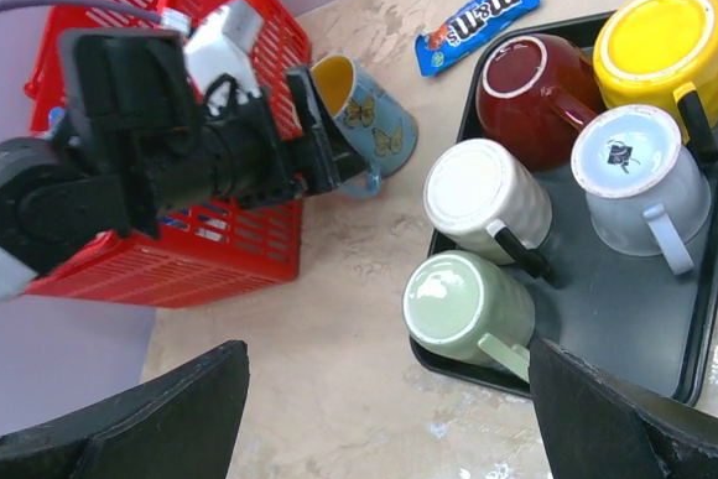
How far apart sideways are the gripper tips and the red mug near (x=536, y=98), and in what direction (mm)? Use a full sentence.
Laterally, the red mug near (x=536, y=98) lies away from the gripper tips by 117 millimetres to the right.
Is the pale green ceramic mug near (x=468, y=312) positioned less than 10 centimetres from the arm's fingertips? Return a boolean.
false
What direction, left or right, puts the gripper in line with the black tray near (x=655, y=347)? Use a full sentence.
With respect to the fingers, the black tray near (x=655, y=347) is located on the right.
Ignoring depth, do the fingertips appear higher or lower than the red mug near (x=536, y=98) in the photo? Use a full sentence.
The fingertips are lower in the photo.
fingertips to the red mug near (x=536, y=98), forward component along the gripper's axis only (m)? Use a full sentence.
Measured along the approach axis, the fingertips are short of the red mug near (x=536, y=98) by 0.284 metres.
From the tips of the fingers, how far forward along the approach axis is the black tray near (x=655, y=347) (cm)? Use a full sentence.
The black tray near (x=655, y=347) lies ahead of the gripper tips, along the gripper axis, by 11.9 centimetres.
